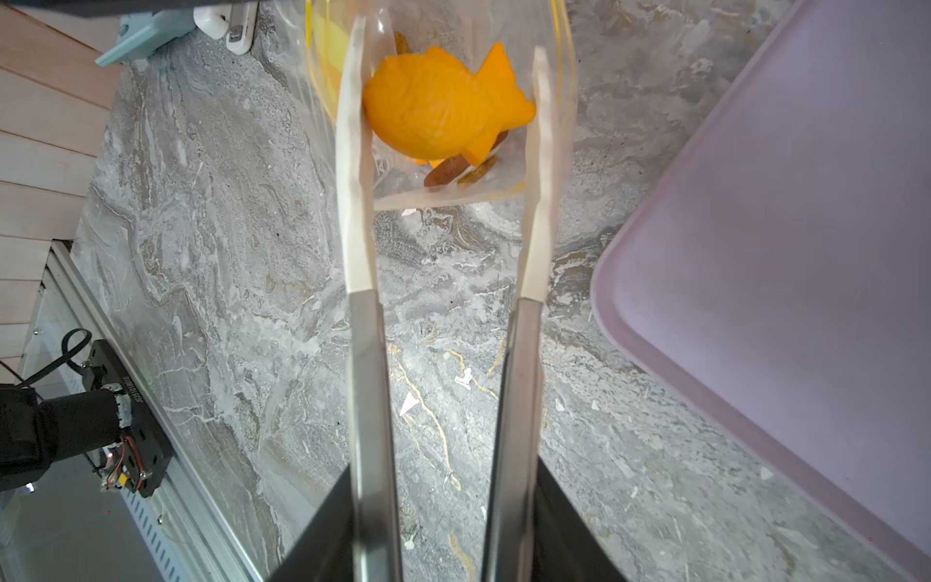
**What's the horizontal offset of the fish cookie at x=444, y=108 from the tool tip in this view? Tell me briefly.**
Just about 6 mm to the left.

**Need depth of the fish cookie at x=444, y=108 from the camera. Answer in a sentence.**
I'd say 101 mm.

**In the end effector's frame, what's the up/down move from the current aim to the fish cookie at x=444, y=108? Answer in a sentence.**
Offset is 89 mm up.

